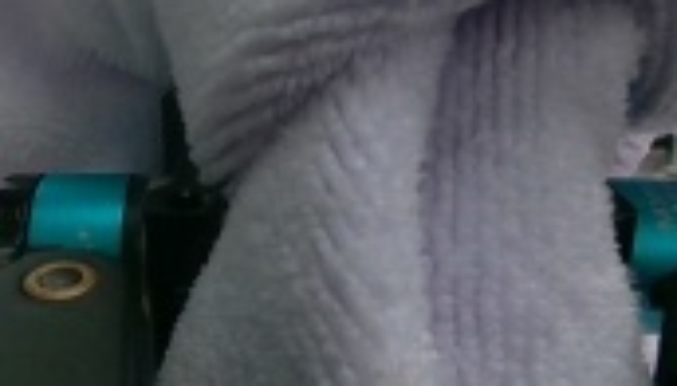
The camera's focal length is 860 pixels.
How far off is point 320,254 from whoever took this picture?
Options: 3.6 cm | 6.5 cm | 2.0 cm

6.5 cm

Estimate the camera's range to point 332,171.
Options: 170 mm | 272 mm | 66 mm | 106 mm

66 mm

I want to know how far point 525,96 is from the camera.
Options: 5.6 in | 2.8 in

2.8 in

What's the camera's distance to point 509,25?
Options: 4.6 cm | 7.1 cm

7.1 cm

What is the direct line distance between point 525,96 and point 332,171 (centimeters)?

1.8 cm

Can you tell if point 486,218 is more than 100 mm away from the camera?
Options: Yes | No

No

